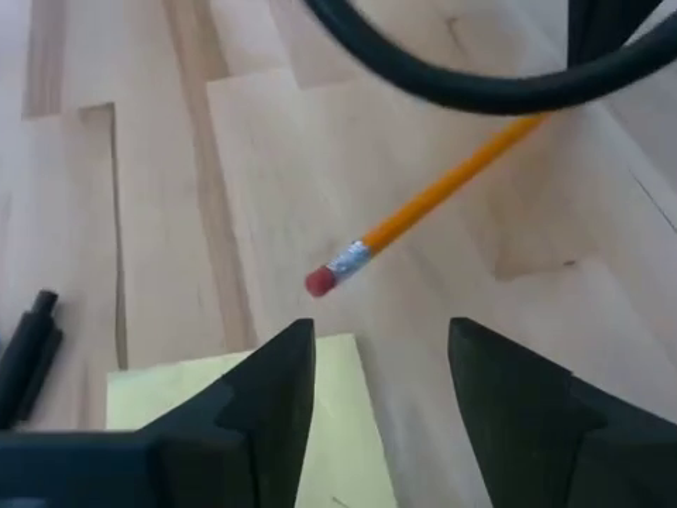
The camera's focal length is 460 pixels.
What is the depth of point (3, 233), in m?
0.180
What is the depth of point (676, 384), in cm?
14.1
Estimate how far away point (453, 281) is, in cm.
16.4
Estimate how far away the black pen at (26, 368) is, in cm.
14.7
